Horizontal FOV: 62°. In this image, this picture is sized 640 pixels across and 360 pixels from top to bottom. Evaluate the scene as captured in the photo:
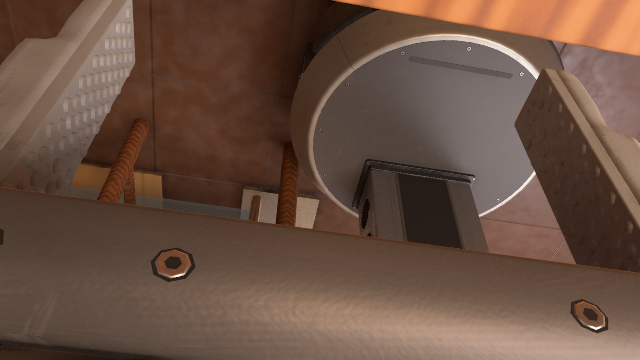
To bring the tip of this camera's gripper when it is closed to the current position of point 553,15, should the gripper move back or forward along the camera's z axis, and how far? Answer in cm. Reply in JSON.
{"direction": "forward", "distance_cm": 8.2}

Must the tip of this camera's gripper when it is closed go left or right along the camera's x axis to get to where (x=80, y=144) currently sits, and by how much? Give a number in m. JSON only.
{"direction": "left", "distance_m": 0.056}

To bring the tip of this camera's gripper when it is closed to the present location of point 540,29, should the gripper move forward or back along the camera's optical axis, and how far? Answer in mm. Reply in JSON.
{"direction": "forward", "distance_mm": 87}

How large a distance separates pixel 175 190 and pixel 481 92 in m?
0.88

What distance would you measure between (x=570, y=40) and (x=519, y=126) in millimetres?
109

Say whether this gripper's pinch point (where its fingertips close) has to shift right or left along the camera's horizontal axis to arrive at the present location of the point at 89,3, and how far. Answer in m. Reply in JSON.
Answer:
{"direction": "left", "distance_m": 0.060}

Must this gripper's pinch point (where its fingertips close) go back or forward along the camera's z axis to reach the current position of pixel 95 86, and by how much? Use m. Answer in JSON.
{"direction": "back", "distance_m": 0.031}

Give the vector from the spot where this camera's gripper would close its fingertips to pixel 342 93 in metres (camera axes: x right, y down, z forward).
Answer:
(0.036, -0.125, 0.827)

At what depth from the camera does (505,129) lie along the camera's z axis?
1024 mm

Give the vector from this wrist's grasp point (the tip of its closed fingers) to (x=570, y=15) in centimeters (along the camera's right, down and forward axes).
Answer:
(10.3, -3.9, 8.2)

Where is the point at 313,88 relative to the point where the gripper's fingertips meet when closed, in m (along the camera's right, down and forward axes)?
(-0.017, -0.139, 0.854)

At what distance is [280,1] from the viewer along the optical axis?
3.694 feet

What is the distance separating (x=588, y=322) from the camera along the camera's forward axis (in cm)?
6.5

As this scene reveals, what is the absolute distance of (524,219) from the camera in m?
1.54

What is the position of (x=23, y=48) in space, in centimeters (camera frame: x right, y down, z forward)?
(-6.0, -2.7, 10.9)

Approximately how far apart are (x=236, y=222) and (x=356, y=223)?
1.51 m

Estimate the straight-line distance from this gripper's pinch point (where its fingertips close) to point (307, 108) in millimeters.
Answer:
882

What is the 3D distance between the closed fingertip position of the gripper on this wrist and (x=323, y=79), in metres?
0.85

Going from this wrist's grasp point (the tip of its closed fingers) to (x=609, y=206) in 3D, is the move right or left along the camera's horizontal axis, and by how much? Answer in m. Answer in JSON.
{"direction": "right", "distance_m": 0.055}

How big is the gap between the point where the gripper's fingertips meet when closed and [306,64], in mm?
950
